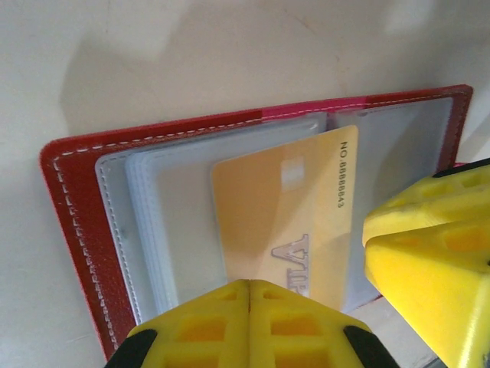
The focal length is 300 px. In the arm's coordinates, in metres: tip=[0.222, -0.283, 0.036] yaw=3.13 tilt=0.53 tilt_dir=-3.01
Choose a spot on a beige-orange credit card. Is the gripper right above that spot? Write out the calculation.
Beige-orange credit card: pixel (283, 197)
Where the gripper would land: (237, 280)
Gap right in the picture ~ 0.018 m
Gap up in the picture ~ 0.026 m
Picture right, in the arm's axes = (cos(yaw), sin(yaw)) = (cos(3.13), sin(3.13)) = (-1.000, 0.012)
Picture up, in the arm's axes = (-sin(yaw), cos(yaw)) = (-0.012, -1.000)
Move = gap right * picture right + gap up * picture up = 0.018 * (-1.000, 0.012) + 0.026 * (-0.012, -1.000) = (-0.018, -0.026) m
Target = tip + move = (0.222, -0.283) + (-0.018, -0.026) = (0.204, -0.309) m
Distance to move = sqrt((-0.018)**2 + (-0.026)**2) = 0.032 m
Lined up (within 0.02 m)? 0.032 >= 0.02, so no
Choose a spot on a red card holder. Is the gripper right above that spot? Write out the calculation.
Red card holder: pixel (69, 159)
Where the gripper would land: (237, 280)
Gap right in the picture ~ -0.041 m
Gap up in the picture ~ 0.046 m
Picture right, in the arm's axes = (cos(yaw), sin(yaw)) = (cos(3.13), sin(3.13)) = (-1.000, 0.012)
Picture up, in the arm's axes = (-sin(yaw), cos(yaw)) = (-0.012, -1.000)
Move = gap right * picture right + gap up * picture up = -0.041 * (-1.000, 0.012) + 0.046 * (-0.012, -1.000) = (0.040, -0.046) m
Target = tip + move = (0.222, -0.283) + (0.040, -0.046) = (0.262, -0.329) m
Distance to move = sqrt(0.040**2 + (-0.046)**2) = 0.061 m
Lined up (within 0.02 m)? 0.061 >= 0.02, so no
